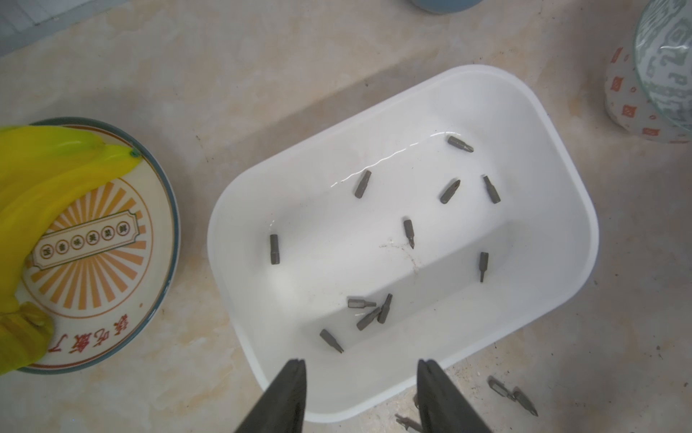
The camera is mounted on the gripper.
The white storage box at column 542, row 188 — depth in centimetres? 17.0 cm
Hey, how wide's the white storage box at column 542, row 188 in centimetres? 16.0 cm
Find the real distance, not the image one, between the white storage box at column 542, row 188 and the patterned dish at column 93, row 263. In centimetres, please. 36.7 cm
